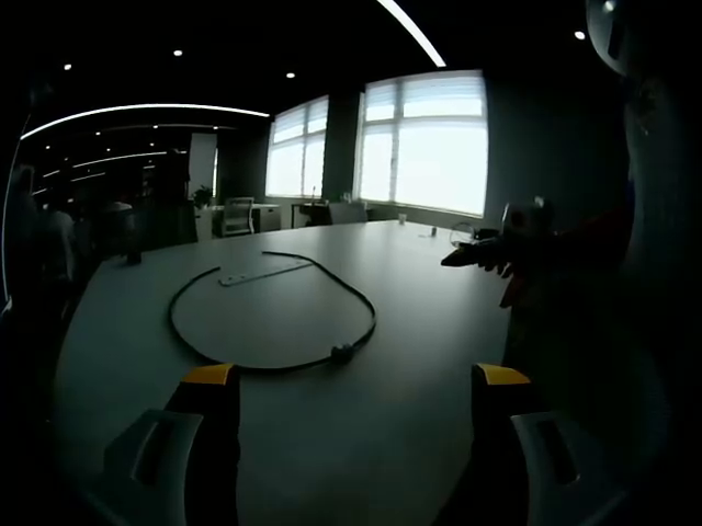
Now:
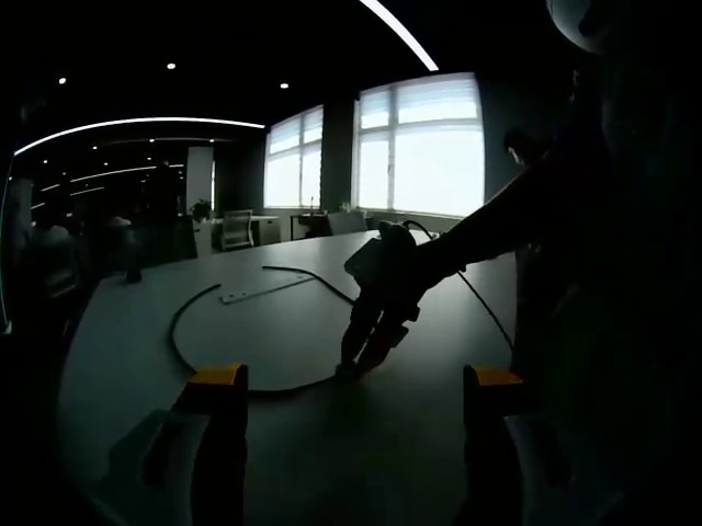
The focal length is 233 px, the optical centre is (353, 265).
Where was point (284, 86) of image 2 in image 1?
[290, 75]
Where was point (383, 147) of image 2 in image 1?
[387, 140]
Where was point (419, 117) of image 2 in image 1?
[424, 112]
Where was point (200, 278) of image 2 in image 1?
[200, 262]
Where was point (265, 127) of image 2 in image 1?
[270, 116]
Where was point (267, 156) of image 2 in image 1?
[270, 145]
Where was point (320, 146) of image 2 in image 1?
[324, 136]
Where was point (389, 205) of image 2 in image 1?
[391, 198]
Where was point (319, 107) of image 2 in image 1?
[325, 98]
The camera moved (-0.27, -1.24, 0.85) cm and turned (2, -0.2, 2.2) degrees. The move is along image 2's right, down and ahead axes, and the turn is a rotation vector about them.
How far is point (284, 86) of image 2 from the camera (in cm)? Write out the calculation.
In image 1: (290, 75)
Lens distortion: too large to triangulate
Depth by eye ≈ 248.2 cm
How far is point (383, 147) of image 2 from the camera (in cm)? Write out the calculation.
In image 1: (387, 140)
Lens distortion: too large to triangulate
Depth by eye ≈ 288.8 cm
